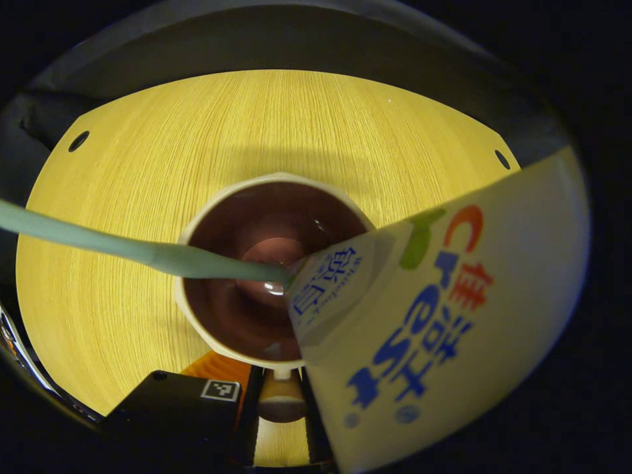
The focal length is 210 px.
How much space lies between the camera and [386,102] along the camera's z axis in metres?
0.332

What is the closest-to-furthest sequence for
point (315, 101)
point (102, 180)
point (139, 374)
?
point (139, 374) < point (102, 180) < point (315, 101)

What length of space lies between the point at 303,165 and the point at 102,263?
0.934ft

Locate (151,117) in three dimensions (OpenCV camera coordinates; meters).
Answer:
(-0.263, -0.240, 0.230)

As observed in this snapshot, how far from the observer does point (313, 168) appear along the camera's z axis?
24.9cm

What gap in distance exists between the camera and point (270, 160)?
242 millimetres

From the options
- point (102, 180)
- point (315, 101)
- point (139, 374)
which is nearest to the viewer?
point (139, 374)

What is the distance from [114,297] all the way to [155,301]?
63 millimetres

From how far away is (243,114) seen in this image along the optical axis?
0.257m

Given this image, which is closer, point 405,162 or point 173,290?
point 173,290

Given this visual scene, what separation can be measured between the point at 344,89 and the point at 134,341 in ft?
1.790

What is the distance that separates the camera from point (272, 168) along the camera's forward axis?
0.784ft

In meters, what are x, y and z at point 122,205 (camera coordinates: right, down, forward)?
(-0.235, -0.050, 0.187)

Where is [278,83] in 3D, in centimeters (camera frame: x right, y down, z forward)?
(-5.0, -31.5, 29.4)

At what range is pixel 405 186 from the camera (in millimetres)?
270

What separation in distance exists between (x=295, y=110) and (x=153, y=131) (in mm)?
223

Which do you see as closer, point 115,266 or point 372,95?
point 115,266

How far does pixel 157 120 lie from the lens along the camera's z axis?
230mm

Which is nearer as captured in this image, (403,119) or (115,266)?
(115,266)

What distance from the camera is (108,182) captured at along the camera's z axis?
7.38 inches

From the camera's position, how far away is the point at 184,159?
8.67 inches

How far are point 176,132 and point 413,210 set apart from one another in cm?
34.6

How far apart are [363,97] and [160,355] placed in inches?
21.18
